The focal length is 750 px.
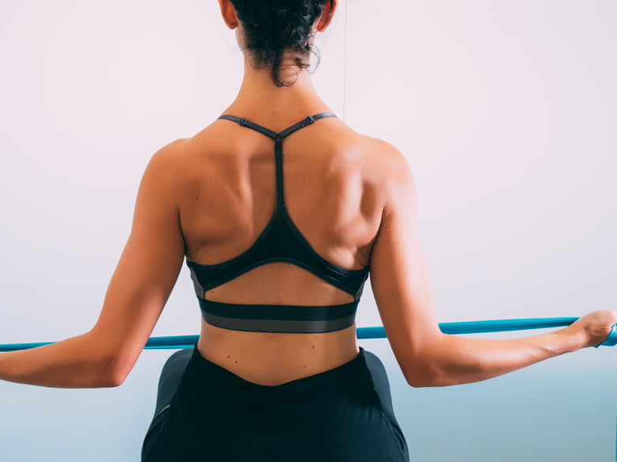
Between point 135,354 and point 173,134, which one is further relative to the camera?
point 173,134

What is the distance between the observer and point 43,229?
87.6 inches

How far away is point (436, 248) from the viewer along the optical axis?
2288 millimetres

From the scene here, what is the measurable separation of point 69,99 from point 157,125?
0.87ft

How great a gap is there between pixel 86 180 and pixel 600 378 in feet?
5.55

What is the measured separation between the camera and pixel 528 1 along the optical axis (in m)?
2.22

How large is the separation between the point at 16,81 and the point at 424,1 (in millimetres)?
1213

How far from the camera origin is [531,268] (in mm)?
2302

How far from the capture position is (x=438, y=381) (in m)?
1.32

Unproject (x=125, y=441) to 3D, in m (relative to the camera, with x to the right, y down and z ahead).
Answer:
(-0.57, 0.65, 2.31)

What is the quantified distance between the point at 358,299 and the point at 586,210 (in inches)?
47.6

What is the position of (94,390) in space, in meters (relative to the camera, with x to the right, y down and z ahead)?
(-0.68, 0.51, 2.37)

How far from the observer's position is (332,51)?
2.23m

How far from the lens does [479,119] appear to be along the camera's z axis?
7.37 ft

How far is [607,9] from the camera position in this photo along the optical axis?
7.32 feet

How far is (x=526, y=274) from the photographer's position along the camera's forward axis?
2.30 m

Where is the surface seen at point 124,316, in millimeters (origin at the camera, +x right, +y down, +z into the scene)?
(-308, 144, 1252)

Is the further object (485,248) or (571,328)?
(485,248)

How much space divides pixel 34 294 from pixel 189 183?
4.00ft

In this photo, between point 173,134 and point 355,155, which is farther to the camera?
point 173,134

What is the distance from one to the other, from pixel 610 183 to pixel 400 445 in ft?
4.23
